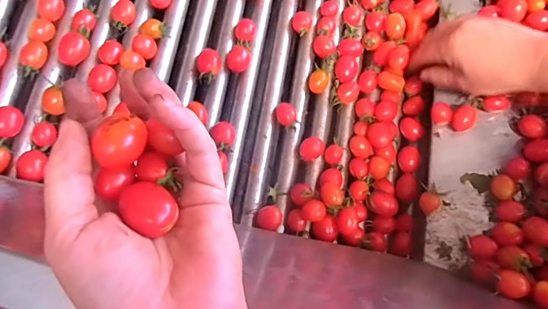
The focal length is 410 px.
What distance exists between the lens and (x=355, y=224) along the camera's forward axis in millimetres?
428

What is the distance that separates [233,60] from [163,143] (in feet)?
0.832

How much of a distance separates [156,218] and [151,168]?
0.031 metres

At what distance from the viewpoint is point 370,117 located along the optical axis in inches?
18.74

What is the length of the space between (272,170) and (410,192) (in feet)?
0.541

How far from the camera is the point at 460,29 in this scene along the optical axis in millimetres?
410

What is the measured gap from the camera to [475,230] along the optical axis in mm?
421

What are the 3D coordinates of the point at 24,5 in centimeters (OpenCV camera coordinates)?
(-25.0, -14.8, 41.2)

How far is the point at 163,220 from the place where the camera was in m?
0.200

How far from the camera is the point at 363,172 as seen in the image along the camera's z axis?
0.459 m

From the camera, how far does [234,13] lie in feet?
1.574

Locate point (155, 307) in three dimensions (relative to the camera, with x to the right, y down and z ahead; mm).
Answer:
(-50, 65, 175)

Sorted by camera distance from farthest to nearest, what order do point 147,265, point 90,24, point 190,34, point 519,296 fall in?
1. point 190,34
2. point 90,24
3. point 519,296
4. point 147,265

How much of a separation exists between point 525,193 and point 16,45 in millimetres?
529

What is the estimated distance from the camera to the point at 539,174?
1.346 ft

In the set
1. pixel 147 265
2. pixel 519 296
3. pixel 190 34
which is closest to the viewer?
pixel 147 265

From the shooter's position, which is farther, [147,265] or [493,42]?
[493,42]

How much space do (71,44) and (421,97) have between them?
0.396 m

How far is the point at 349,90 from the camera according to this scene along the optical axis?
19.08 inches

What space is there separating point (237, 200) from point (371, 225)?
0.503 feet

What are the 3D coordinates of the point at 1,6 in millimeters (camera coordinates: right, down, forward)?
(-266, -144, 402)

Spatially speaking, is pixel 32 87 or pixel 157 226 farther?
pixel 32 87

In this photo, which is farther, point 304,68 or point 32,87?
point 304,68
